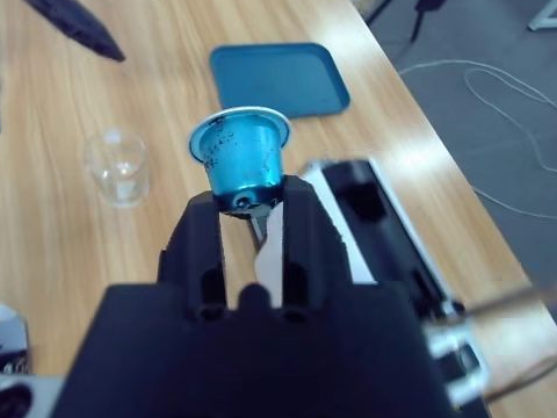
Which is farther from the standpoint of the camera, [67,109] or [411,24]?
[411,24]

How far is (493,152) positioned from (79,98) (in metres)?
1.919

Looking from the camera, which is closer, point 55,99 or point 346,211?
point 346,211

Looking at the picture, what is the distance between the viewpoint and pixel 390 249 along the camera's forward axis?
28.0 centimetres

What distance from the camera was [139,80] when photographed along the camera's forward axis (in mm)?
552

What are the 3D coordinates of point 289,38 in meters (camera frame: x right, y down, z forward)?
(0.022, -0.337, 0.682)

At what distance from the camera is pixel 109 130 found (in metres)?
0.501

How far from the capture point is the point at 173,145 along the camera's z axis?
20.33 inches

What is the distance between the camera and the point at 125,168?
46.3 cm

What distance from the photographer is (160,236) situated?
45.3 centimetres

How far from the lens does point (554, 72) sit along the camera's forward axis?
2301 millimetres

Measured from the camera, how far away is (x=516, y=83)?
2.142 metres

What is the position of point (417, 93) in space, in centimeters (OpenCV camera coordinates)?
(73.0, -61.1, 187.3)

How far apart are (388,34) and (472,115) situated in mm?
665

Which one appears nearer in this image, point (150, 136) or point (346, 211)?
point (346, 211)

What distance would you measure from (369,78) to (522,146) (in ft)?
5.394

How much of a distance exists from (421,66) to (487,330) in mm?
1832
